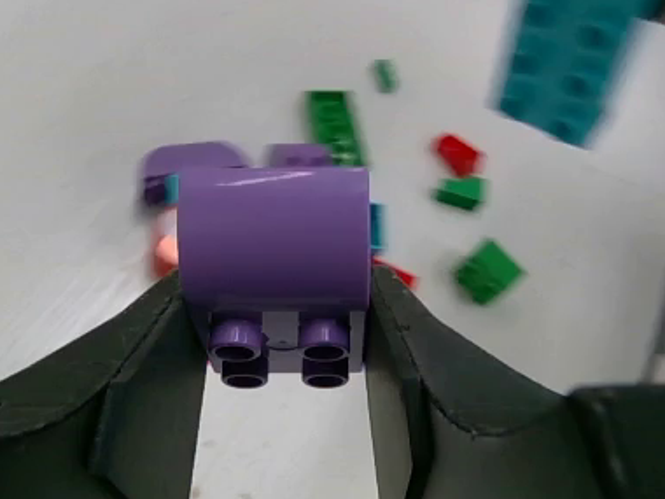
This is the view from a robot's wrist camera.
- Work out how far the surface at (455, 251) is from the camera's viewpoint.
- 45.9 centimetres
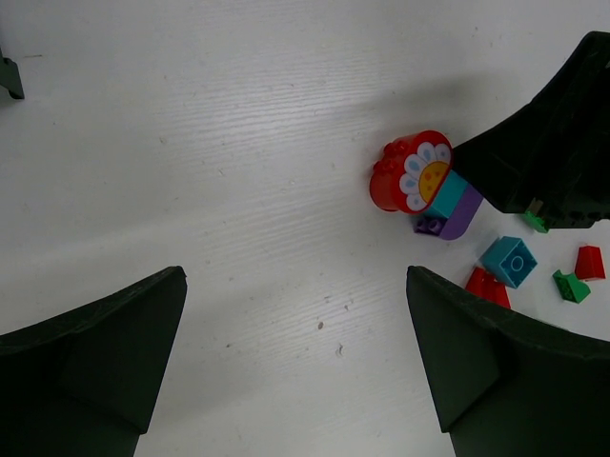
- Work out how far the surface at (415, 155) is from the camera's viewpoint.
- 26.2 centimetres
